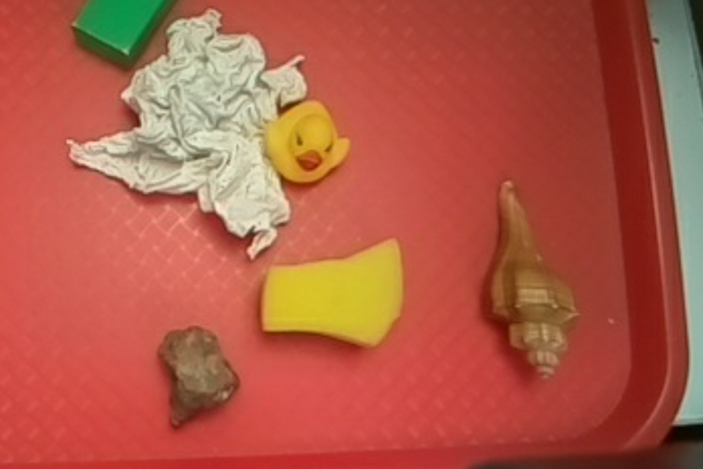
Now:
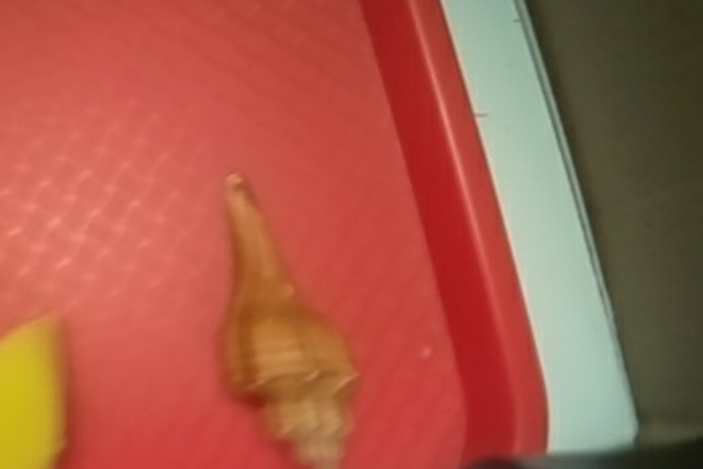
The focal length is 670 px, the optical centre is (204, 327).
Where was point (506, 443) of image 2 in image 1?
[657, 384]
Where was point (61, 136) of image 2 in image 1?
[406, 135]
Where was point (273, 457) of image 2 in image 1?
[503, 363]
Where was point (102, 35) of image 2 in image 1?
[440, 78]
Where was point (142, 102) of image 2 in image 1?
[459, 124]
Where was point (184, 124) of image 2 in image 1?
[483, 143]
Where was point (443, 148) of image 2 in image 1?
[648, 190]
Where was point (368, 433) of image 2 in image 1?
[565, 362]
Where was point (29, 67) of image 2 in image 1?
[393, 89]
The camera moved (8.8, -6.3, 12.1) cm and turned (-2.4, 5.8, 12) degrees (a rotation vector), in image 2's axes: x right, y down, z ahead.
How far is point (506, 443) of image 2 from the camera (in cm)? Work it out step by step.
In image 1: (657, 384)
Lens distortion: too large to triangulate
Estimated depth ≈ 20.2 cm
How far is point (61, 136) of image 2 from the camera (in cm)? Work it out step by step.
In image 1: (406, 135)
Lens distortion: small
With the camera's turn undone = (406, 135) rotated by (2.4, -5.8, -12) degrees = (290, 78)
Shift in x = 290 - 61 = 229 px
Pixels from centre = 290 - 204 = 86 px
Depth = (focal length · move right - pixels from centre · move ahead) / shift = (670 · 8.8 - 86 · 12.1) / 229 = (5896 - 1040.6) / 229 = 4855.4 / 229 = 21.2 cm
